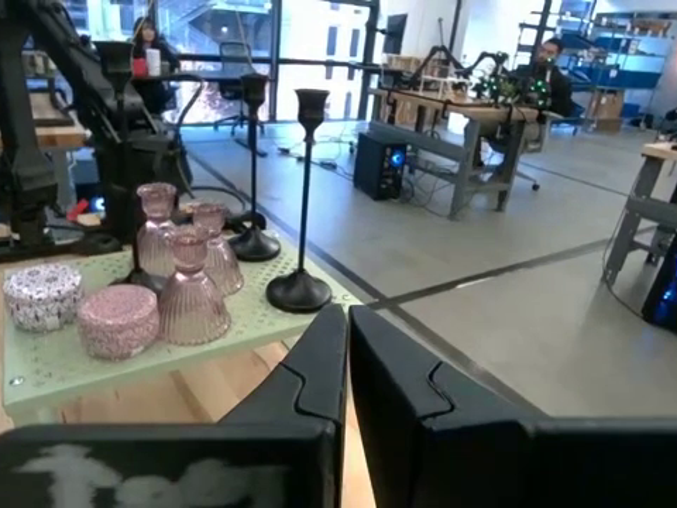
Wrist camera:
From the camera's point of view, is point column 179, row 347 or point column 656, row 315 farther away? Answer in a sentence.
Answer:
Comparing how far point column 656, row 315 and point column 179, row 347 are from the camera, the farther is point column 656, row 315.
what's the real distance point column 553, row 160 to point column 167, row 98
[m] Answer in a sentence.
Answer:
The distance of point column 553, row 160 from point column 167, row 98 is about 4.11 m.
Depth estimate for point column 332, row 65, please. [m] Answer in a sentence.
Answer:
Along the camera's viewing axis, point column 332, row 65 is 5.11 m out.
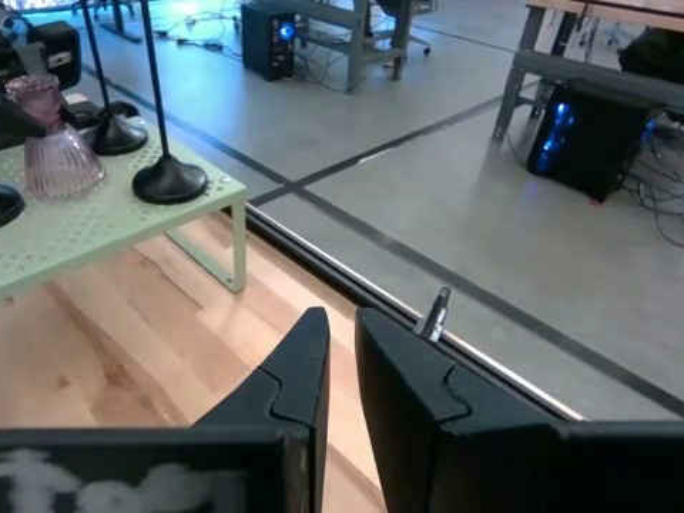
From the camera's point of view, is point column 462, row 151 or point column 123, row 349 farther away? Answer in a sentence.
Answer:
Comparing how far point column 123, row 349 and point column 462, row 151 are from the camera, the farther is point column 462, row 151.
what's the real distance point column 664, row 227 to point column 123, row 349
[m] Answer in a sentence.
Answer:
The distance of point column 664, row 227 from point column 123, row 349 is about 2.66 m.
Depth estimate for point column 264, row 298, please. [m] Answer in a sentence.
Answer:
Along the camera's viewing axis, point column 264, row 298 is 0.51 m out.
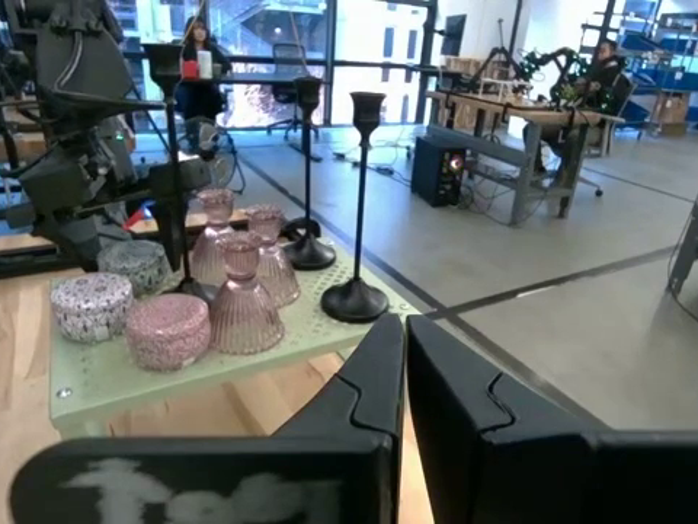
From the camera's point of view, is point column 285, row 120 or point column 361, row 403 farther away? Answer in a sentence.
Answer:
Comparing how far point column 361, row 403 and point column 285, row 120 are from the camera, the farther is point column 285, row 120.
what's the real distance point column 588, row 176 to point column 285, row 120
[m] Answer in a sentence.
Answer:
The distance of point column 588, row 176 from point column 285, row 120 is about 3.29 m.
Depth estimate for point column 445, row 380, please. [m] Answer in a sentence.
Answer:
Along the camera's viewing axis, point column 445, row 380 is 0.07 m out.
